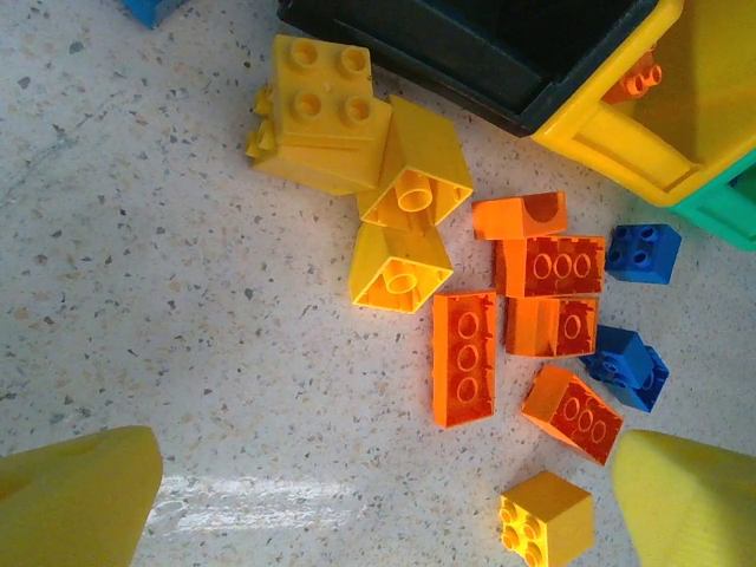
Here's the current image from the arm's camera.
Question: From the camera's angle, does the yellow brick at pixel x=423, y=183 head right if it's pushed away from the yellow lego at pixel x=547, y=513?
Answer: No

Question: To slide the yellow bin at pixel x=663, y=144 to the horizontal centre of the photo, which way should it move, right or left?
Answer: Left

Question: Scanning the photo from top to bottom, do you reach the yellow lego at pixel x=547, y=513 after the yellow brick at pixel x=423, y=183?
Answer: Yes

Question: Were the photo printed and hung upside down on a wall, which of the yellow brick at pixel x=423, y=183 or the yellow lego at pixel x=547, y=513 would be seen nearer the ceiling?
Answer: The yellow lego

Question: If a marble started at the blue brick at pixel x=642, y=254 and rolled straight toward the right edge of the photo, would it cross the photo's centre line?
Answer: No

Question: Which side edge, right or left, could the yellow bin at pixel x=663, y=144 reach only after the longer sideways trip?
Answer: Left

